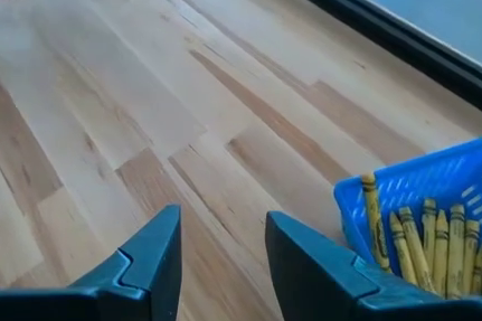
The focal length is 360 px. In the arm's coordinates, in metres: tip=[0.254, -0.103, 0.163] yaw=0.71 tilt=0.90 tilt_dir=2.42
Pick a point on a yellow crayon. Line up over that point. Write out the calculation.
Yellow crayon: pixel (405, 211)
Going straight down, the gripper lands at: (255, 309)
Offset right in the image ≈ 0.112 m
Offset up in the image ≈ 0.062 m
Image right, in the arm's axes = (cos(yaw), sin(yaw)) = (cos(0.71), sin(0.71)) = (0.758, 0.652)
Image up, in the arm's axes = (-sin(yaw), cos(yaw)) = (-0.652, 0.758)
Move = offset right × image right + offset up × image up = 0.112 × (0.758, 0.652) + 0.062 × (-0.652, 0.758) = (0.044, 0.120) m
New position = tip + move = (0.254, -0.103) + (0.044, 0.120) = (0.298, 0.017) m
Distance to move = √(0.044² + 0.120²) = 0.128 m
Lined up to begin with (within 0.02 m)? 0.128 ≥ 0.02, so no
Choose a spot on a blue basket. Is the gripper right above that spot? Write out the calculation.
Blue basket: pixel (474, 173)
Going straight down, the gripper lands at: (255, 309)
Offset right in the image ≈ 0.156 m
Offset up in the image ≈ 0.078 m
Image right, in the arm's axes = (cos(yaw), sin(yaw)) = (cos(0.71), sin(0.71)) = (0.758, 0.652)
Image up, in the arm's axes = (-sin(yaw), cos(yaw)) = (-0.652, 0.758)
Move = offset right × image right + offset up × image up = 0.156 × (0.758, 0.652) + 0.078 × (-0.652, 0.758) = (0.067, 0.161) m
New position = tip + move = (0.254, -0.103) + (0.067, 0.161) = (0.321, 0.058) m
Distance to move = √(0.067² + 0.161²) = 0.174 m
Lined up (within 0.02 m)? 0.174 ≥ 0.02, so no
